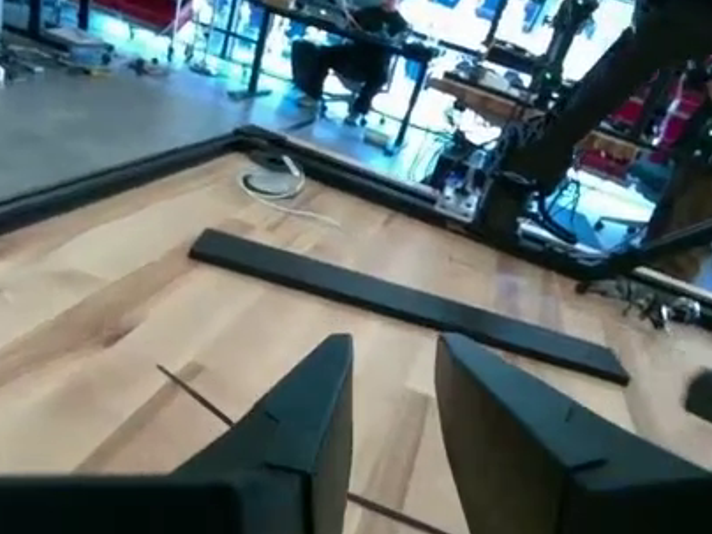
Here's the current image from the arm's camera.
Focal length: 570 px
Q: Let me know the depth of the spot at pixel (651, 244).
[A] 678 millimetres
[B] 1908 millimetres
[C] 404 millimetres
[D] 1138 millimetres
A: A
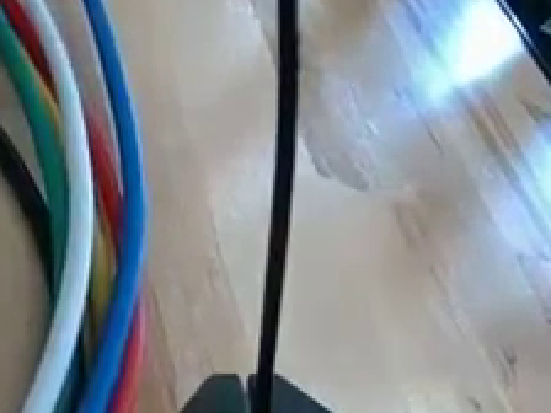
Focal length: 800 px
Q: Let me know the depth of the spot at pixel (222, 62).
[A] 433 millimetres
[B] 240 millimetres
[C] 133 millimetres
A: B
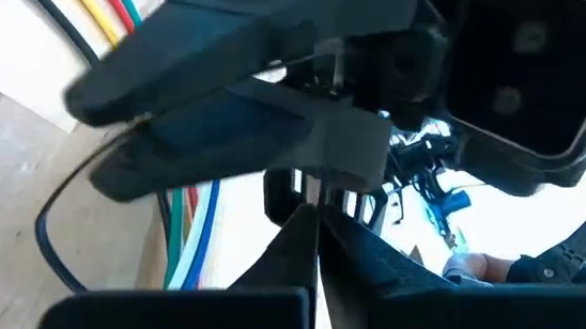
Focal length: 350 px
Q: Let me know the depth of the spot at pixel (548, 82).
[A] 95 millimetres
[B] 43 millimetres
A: A
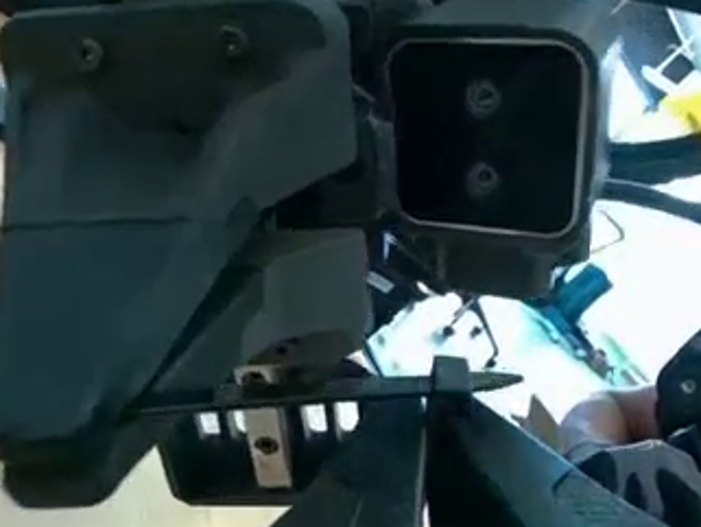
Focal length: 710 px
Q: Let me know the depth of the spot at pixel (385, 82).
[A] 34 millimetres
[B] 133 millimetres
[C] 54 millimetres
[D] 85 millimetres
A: B
